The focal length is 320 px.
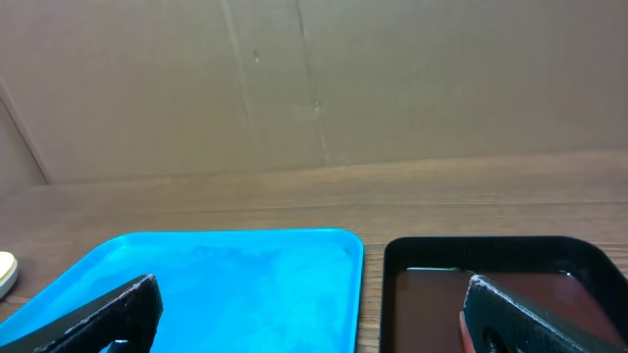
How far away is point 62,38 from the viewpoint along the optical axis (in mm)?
688

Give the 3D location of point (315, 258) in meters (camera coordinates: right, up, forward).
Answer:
(0.005, -0.103, 0.396)

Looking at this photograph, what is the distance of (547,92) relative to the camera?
0.508 meters

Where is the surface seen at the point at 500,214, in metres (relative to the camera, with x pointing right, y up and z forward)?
(0.247, -0.051, 0.412)

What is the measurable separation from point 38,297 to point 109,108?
0.473 m

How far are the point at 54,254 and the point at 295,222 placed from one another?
1.351ft

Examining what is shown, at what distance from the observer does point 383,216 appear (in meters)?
0.456

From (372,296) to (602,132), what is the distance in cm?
49.3

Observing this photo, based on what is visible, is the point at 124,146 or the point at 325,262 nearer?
the point at 325,262

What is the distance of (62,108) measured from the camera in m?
0.772

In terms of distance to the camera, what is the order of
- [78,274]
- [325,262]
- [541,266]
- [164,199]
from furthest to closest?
[164,199] > [78,274] > [325,262] > [541,266]

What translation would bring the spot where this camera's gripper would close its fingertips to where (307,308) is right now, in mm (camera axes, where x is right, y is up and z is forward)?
(-3, -102, 231)

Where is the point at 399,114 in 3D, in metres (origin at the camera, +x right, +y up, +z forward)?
(0.162, 0.111, 0.580)

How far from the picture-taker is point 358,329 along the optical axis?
29.0cm

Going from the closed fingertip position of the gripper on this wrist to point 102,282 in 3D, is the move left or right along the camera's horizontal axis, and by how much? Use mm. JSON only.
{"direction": "left", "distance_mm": 282}

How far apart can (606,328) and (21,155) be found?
1.228m

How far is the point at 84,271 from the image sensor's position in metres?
0.454

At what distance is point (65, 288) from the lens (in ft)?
1.398

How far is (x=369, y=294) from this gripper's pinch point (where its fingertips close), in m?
0.258

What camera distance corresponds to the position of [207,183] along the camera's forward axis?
68.7 cm

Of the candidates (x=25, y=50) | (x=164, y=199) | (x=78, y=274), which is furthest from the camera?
(x=25, y=50)

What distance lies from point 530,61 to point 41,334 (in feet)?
2.052

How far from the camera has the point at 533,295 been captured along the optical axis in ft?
0.952

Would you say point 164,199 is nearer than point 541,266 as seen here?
No

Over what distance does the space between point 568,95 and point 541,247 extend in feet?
1.104

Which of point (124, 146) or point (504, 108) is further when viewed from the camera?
point (124, 146)

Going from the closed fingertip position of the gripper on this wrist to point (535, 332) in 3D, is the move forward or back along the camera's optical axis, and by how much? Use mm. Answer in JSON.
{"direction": "back", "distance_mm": 29}
